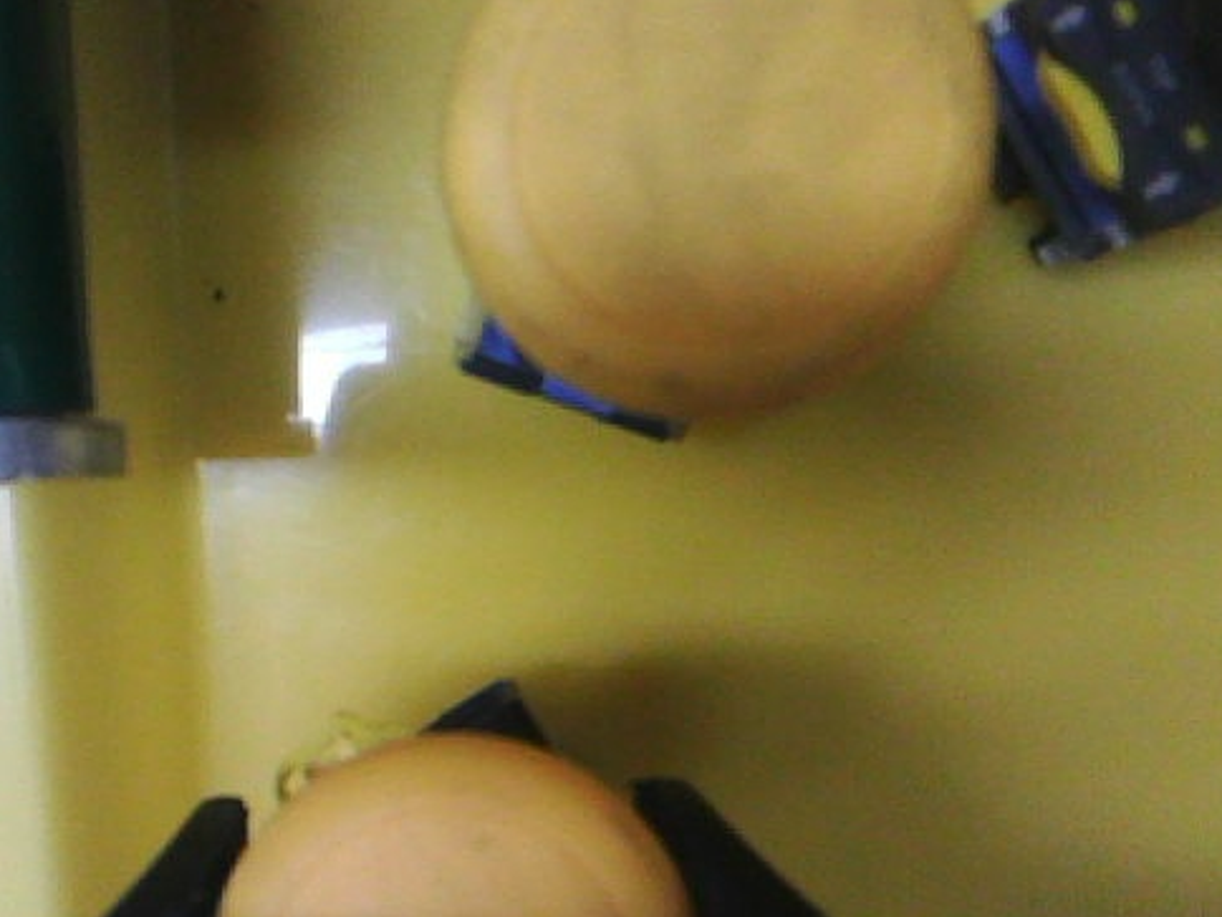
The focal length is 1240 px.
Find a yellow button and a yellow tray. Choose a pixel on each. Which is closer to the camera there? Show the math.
Yellow button: at (1081, 122), depth ~ 12.5 cm
Yellow tray: at (948, 733), depth ~ 16.5 cm
Depths: 12.5 < 16.5
Closer: yellow button
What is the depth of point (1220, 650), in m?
0.162
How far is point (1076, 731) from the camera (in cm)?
16.4
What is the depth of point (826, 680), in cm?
16.5
